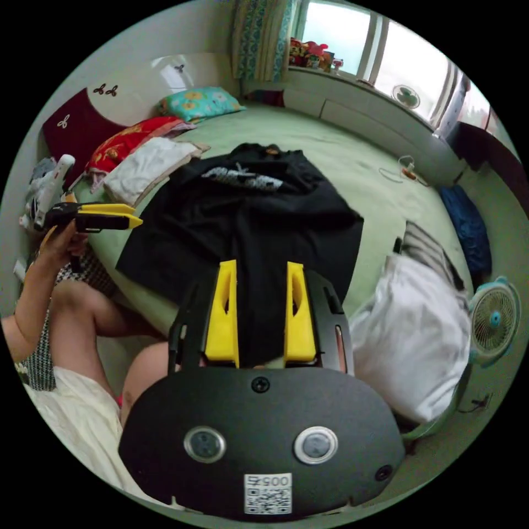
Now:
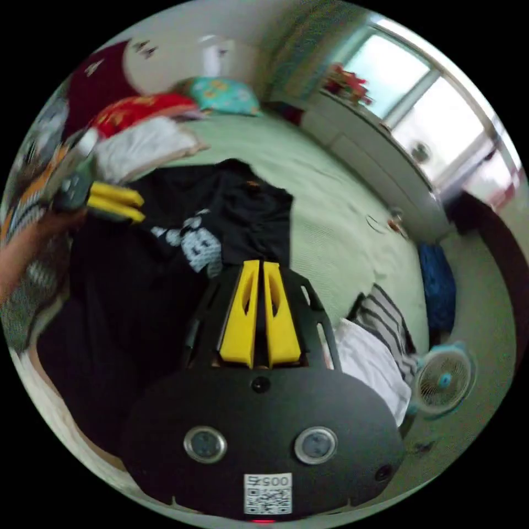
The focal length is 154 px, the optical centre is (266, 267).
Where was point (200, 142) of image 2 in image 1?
[199, 147]
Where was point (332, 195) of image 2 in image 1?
[339, 157]
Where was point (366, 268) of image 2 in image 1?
[395, 215]
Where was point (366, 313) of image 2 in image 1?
[409, 248]
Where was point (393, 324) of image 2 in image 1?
[437, 255]
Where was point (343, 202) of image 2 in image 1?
[352, 161]
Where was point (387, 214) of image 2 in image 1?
[398, 164]
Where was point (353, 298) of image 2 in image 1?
[391, 243]
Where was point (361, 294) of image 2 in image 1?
[398, 238]
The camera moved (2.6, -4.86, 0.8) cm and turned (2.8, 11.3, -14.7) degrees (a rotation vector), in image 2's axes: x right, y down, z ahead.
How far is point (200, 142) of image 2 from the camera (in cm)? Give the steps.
Same point in image 1: (199, 147)
Lens distortion: too large to triangulate
Depth ~ 38.7 cm
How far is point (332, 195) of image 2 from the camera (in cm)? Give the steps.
Same point in image 1: (339, 157)
Lens distortion: too large to triangulate
Depth ~ 58.4 cm
